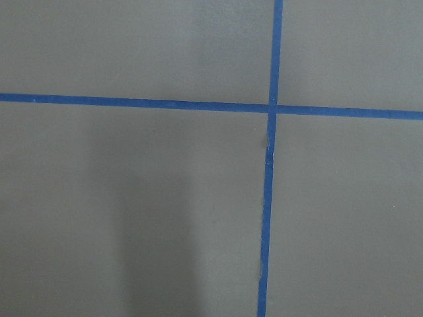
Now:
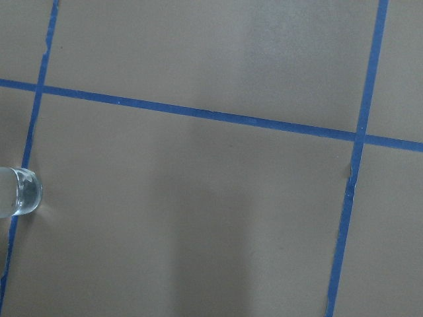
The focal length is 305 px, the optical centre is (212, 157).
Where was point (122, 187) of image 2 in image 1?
[50, 185]
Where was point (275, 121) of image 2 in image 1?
[193, 101]
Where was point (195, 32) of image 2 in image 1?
[104, 20]
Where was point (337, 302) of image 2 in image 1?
[270, 263]
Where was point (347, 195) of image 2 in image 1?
[267, 163]
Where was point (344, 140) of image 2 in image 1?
[258, 113]
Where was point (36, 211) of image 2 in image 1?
out of view
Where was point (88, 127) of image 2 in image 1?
[5, 129]
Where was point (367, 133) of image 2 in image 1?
[278, 103]
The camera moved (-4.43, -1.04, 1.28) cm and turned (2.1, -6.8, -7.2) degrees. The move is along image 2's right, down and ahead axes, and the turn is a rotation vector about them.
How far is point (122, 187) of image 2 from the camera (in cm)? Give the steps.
In image 1: (50, 185)
Lens distortion: small
With the camera's turn undone = (50, 185) rotated by (-2.1, 6.8, 7.2) degrees = (91, 177)
Parallax in x = 91 - 122 = -31 px
Pixels from centre = 91 - 212 = -121 px
Depth = (focal length · move right - pixels from centre · move ahead) / parallax = (305 · (-4.43) - (-121) · 1.28) / (-31) = (-1351.15 - (-154.88)) / (-31) = -1196.27 / (-31) = 38.6 cm
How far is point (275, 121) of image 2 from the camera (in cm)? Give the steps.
In image 1: (193, 101)
Lens distortion: small
With the camera's turn undone = (193, 101) rotated by (-2.1, 6.8, 7.2) degrees = (236, 113)
Parallax in x = 236 - 275 = -39 px
Pixels from centre = 236 - 212 = 24 px
Depth = (focal length · move right - pixels from centre · move ahead) / parallax = (305 · (-4.43) - 24 · 1.28) / (-39) = (-1351.15 - 30.72) / (-39) = -1381.87 / (-39) = 35.4 cm
